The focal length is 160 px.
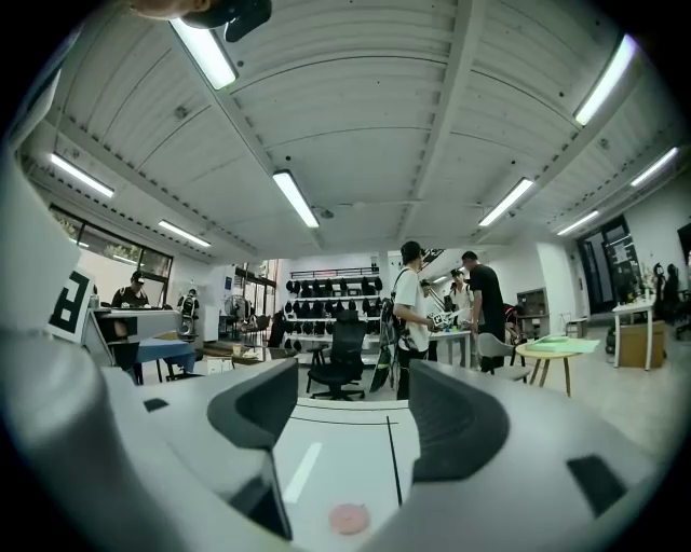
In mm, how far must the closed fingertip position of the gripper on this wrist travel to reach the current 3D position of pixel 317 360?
2059

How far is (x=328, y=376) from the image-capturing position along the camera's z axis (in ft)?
5.11

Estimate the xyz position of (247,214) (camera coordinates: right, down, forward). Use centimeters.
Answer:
(-186.7, -123.1, 260.4)

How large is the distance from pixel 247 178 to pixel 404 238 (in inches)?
135.04

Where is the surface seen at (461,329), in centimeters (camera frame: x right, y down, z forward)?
(161.2, 70.2, 200.7)

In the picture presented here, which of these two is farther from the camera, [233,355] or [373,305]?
[373,305]

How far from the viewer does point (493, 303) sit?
57.77 inches

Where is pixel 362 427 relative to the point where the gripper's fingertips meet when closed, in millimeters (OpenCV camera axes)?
(42, 332, 231)

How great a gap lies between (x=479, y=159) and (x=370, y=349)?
3.94 meters

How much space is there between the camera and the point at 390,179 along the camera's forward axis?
2.05 m

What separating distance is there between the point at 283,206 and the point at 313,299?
1.85m

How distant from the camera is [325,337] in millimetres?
3141

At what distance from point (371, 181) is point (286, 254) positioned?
2.97 meters

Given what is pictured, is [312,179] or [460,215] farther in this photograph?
[460,215]

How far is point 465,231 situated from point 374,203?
2.72 metres

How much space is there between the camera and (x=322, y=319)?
124.65 inches

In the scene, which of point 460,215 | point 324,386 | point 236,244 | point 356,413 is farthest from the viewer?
point 236,244

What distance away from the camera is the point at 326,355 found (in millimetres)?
2129

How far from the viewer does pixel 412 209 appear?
2453mm

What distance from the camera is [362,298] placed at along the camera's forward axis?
10.329 ft

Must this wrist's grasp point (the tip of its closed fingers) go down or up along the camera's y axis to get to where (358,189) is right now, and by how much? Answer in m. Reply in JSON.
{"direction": "up", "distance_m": 1.427}

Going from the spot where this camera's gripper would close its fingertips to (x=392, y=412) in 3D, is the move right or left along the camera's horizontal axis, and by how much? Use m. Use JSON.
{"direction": "right", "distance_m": 0.137}

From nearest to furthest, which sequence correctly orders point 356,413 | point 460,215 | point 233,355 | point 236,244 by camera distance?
point 356,413, point 233,355, point 460,215, point 236,244

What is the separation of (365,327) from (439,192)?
2374 millimetres

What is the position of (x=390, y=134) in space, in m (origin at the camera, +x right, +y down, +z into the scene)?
(0.446, -1.579, 1.374)

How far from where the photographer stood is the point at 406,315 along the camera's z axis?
43.38 inches

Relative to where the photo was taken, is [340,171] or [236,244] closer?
[340,171]
